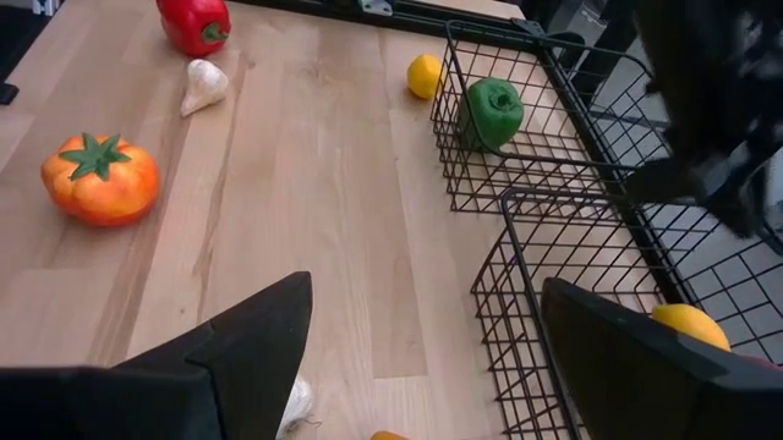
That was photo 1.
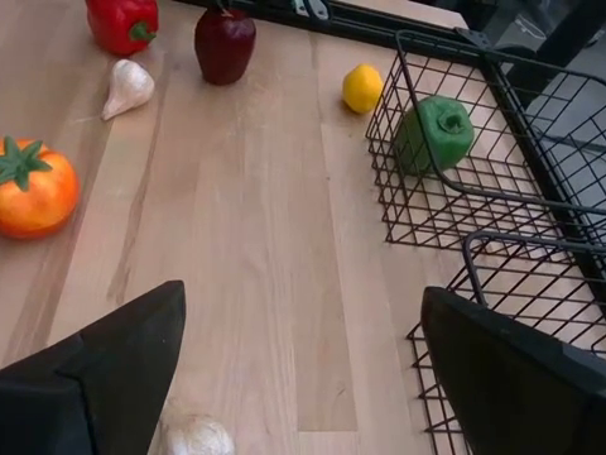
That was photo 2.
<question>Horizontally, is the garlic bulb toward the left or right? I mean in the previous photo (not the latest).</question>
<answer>left</answer>
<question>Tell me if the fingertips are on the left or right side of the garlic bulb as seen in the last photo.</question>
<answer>right</answer>
